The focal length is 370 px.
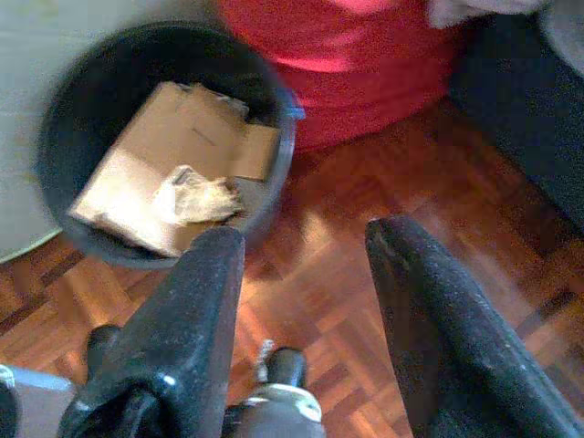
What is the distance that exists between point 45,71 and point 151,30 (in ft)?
0.39

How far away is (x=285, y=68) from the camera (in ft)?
1.30

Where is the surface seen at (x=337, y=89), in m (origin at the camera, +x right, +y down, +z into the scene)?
(0.057, -0.157, 0.441)

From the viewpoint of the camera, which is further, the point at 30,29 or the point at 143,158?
the point at 143,158

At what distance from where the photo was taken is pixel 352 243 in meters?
0.64

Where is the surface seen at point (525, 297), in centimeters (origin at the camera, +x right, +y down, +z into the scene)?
(40.1, 13.5, 61.1)

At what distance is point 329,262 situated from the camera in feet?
2.10

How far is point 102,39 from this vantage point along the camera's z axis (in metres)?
0.39

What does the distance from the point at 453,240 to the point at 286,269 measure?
0.979 feet

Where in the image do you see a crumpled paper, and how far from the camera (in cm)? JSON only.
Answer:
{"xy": [196, 195], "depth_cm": 48.7}

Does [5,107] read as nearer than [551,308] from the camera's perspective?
Yes

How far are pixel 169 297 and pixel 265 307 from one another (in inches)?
22.94

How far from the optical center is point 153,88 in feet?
1.51

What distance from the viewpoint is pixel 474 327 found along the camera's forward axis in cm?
5.7

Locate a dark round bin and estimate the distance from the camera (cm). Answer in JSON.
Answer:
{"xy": [165, 137], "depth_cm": 46.4}

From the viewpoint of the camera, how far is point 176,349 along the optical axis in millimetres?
56

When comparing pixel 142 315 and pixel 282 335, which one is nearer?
pixel 142 315

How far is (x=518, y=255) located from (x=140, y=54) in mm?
659

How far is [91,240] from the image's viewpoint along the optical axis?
373 millimetres
